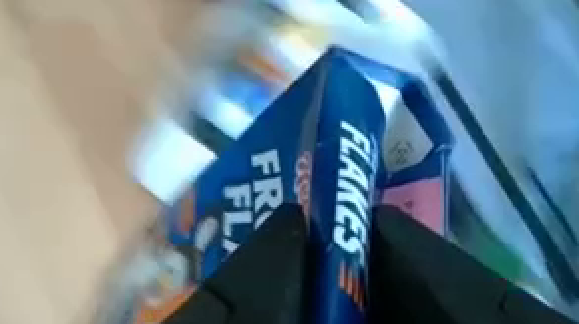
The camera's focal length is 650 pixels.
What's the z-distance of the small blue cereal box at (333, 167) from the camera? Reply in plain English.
The distance between the lens and the small blue cereal box at (333, 167) is 10 centimetres.
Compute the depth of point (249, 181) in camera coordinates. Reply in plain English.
Along the camera's viewing axis, point (249, 181) is 13 centimetres out.
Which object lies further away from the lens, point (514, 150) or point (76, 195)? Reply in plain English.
When point (514, 150) and point (76, 195) are compared by camera distance, the farther is point (514, 150).
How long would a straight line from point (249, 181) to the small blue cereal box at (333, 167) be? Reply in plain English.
The estimated distance from the small blue cereal box at (333, 167) to point (249, 181) is 3 centimetres.
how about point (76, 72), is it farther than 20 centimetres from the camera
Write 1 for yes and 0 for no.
1
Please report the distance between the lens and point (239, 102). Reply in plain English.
The depth of point (239, 102) is 33 centimetres.
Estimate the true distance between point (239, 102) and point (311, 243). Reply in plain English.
In the real scene, point (239, 102) and point (311, 243) are separated by 24 centimetres, point to point.
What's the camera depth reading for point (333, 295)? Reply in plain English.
The distance from the camera to point (333, 295) is 9 centimetres.
